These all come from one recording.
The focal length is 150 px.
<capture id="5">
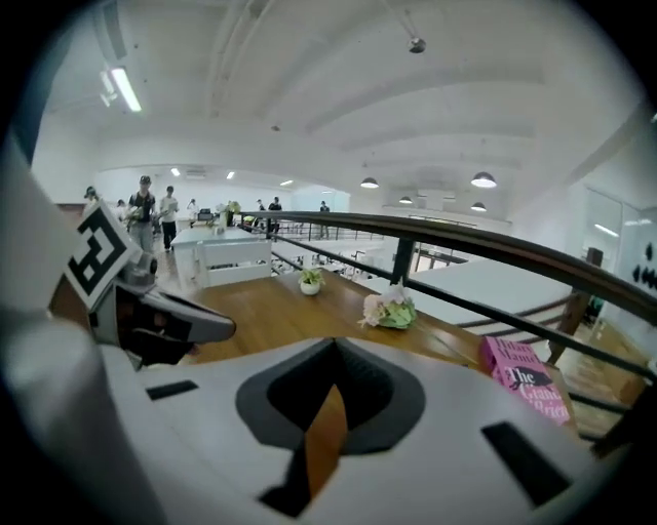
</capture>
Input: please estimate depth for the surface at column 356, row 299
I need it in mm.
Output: 499 mm
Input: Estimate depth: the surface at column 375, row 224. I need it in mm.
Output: 600 mm
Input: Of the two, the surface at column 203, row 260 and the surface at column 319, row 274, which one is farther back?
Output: the surface at column 203, row 260
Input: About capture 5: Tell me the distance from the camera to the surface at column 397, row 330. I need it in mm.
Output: 355 mm
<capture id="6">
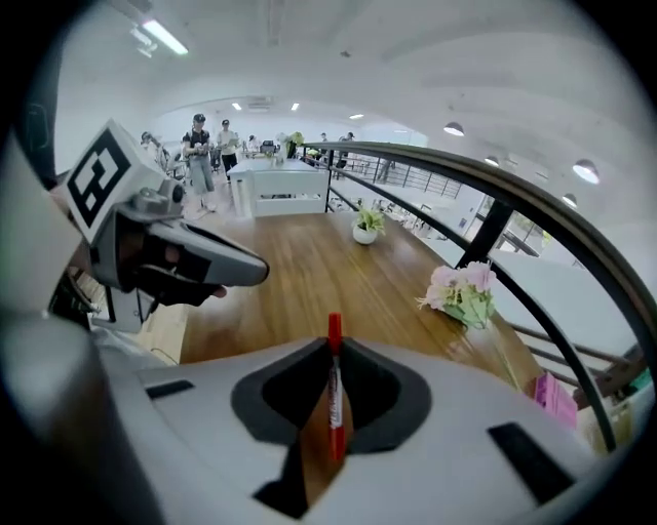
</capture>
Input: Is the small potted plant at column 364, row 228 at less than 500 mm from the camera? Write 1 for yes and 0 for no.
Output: 1
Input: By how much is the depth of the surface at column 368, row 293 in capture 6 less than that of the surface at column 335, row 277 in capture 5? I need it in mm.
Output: 410 mm
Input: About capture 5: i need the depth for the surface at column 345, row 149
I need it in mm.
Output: 4067 mm
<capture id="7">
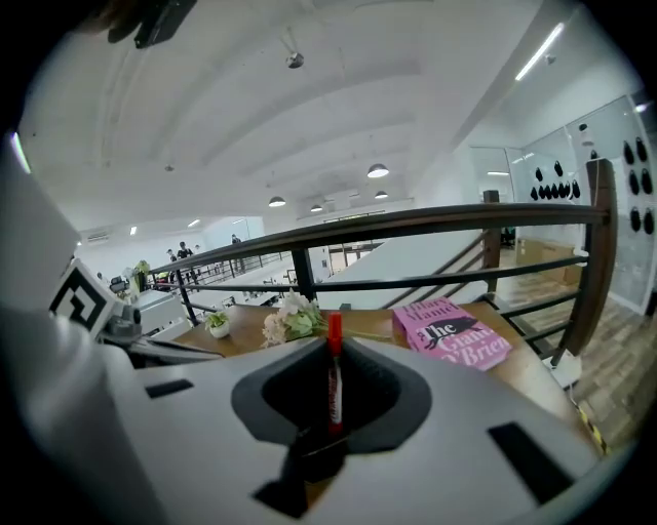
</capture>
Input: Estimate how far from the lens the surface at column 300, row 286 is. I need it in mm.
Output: 611 mm
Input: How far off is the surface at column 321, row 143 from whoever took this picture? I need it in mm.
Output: 3444 mm
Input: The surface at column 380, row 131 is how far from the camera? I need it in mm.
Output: 3105 mm
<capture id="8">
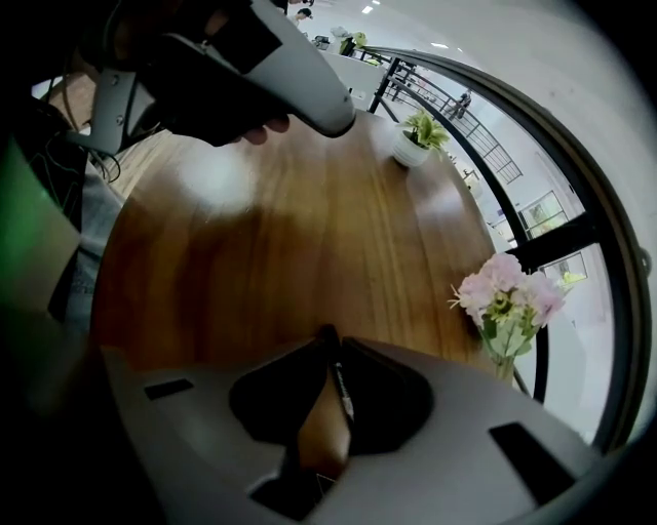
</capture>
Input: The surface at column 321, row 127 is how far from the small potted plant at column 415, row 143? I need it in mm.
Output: 203 mm
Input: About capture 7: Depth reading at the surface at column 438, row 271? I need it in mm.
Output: 1655 mm
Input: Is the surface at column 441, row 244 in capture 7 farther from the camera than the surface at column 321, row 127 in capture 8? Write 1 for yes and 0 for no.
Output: 1
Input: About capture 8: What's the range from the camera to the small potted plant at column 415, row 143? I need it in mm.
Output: 182 mm
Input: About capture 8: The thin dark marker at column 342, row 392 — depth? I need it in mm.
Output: 99 mm
